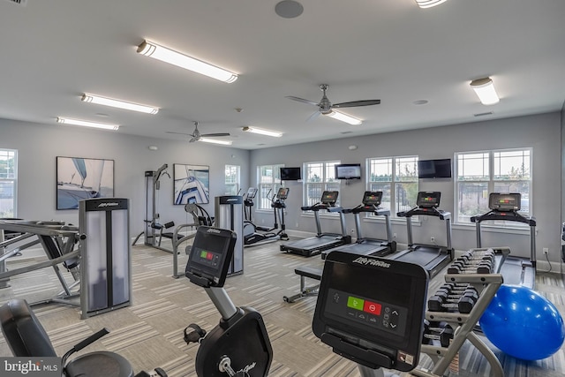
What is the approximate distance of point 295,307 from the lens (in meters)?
3.76

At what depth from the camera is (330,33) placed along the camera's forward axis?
8.79 ft

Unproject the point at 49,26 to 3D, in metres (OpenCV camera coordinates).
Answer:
(-1.94, -1.35, 2.53)

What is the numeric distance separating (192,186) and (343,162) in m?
4.33

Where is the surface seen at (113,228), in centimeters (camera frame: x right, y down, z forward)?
(-202, 47, 362)

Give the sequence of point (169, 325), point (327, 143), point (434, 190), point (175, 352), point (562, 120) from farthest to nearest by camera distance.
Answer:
point (327, 143)
point (434, 190)
point (562, 120)
point (169, 325)
point (175, 352)

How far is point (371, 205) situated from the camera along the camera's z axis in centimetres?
692

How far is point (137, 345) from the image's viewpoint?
2840 mm

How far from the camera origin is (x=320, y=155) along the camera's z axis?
8.70 meters

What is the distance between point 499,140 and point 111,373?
6.95 metres

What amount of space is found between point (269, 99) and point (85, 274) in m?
3.29

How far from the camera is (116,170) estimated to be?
739cm

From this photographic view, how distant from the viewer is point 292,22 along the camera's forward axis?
2.48m

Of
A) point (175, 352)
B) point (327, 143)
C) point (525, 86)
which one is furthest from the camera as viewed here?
point (327, 143)

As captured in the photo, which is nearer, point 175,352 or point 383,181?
point 175,352

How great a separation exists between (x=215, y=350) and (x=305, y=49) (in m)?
2.66

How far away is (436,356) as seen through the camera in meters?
2.29

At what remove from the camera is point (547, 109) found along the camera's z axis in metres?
5.15

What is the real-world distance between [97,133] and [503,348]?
813 cm

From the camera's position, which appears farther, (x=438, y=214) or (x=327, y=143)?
(x=327, y=143)

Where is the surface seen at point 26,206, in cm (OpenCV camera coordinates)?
(-523, 36, 621)

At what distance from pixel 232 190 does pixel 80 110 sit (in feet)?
17.4

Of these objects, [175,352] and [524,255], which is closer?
[175,352]
